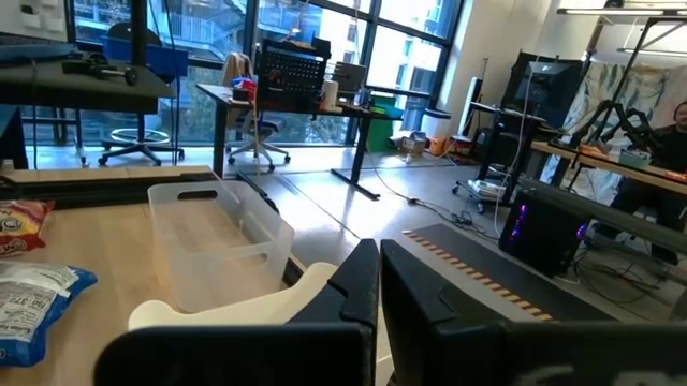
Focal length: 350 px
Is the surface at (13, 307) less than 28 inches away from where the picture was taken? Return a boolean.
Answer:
True
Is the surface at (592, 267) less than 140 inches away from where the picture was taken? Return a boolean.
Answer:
True
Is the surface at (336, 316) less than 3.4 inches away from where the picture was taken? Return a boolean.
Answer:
True
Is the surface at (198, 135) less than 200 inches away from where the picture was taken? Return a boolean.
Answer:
True
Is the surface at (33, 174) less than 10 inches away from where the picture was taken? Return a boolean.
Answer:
False
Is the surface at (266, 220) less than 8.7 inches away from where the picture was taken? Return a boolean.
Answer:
False
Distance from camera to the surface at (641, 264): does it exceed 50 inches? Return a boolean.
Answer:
True
